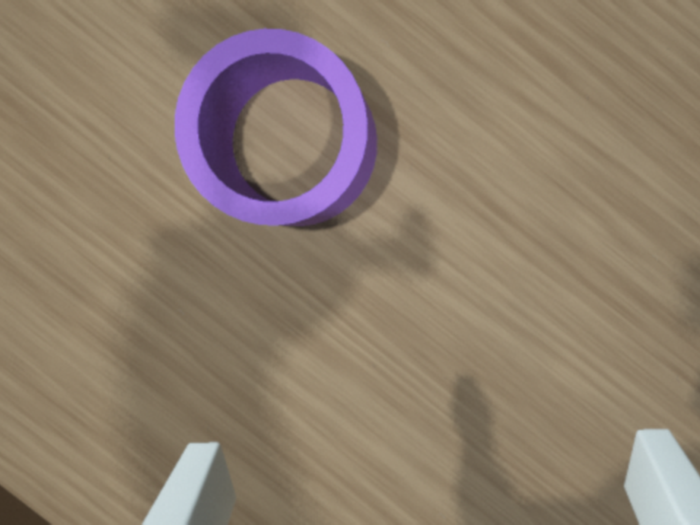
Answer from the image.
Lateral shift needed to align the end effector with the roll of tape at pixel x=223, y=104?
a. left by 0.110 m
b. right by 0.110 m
a
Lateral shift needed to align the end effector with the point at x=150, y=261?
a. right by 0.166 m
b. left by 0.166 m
b
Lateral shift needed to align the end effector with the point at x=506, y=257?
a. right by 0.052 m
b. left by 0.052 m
a
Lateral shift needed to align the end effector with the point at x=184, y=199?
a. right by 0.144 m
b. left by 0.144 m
b
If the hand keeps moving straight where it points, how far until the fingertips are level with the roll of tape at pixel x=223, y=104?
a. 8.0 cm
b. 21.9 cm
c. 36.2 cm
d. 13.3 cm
b
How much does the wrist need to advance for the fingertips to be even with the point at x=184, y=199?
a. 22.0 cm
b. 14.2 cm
a
